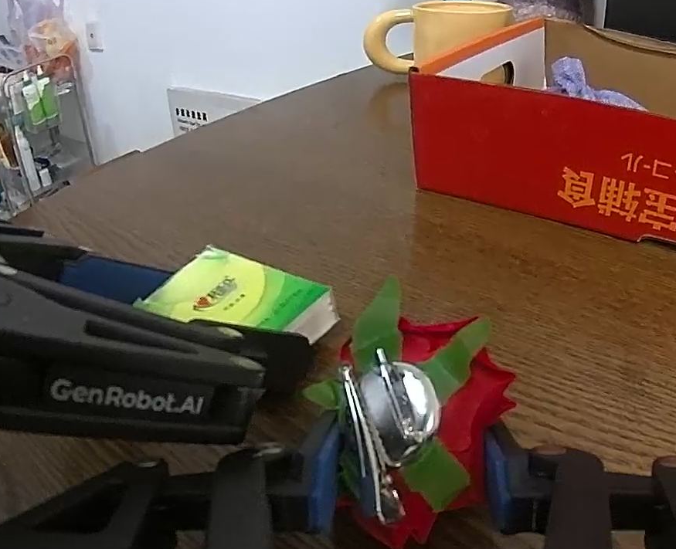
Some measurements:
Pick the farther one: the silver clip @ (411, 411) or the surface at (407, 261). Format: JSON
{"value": "surface at (407, 261)"}
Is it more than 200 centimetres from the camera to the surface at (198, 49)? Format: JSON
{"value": false}
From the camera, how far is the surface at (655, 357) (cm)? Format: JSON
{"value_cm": 19.5}
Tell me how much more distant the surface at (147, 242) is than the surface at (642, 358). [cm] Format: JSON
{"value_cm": 11.2}
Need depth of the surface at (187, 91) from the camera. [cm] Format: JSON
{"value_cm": 122.0}
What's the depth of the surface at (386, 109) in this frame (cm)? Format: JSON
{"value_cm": 47.0}
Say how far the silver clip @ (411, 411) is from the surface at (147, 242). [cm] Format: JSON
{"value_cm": 22.5}
